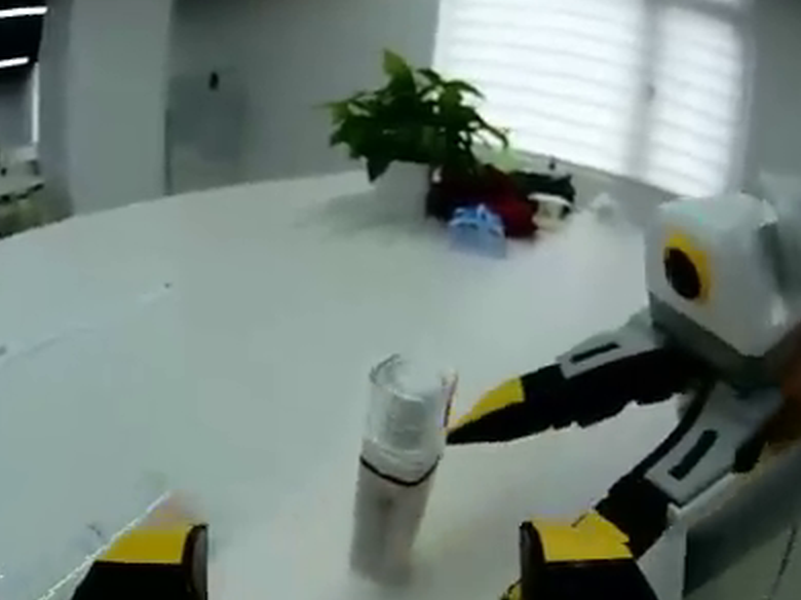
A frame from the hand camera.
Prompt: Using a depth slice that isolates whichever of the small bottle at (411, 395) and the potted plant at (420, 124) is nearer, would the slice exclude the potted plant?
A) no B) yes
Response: B)

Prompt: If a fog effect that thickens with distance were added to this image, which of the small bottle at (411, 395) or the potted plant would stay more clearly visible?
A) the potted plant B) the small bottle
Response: B)

